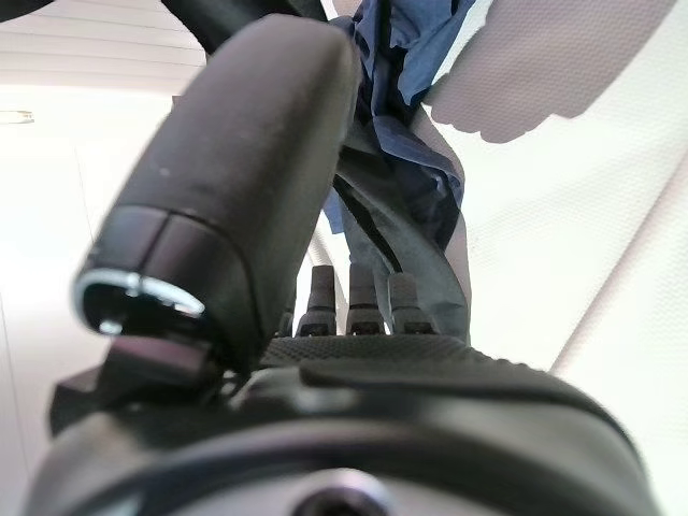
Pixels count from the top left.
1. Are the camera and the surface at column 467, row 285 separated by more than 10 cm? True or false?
True
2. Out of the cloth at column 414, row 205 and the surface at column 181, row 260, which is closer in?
The surface at column 181, row 260
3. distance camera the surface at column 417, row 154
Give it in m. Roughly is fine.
0.31 m
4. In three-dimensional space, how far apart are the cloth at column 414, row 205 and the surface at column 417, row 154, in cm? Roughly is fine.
5 cm
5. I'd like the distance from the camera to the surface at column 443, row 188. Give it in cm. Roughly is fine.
31 cm
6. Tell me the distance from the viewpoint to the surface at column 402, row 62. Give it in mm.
324 mm
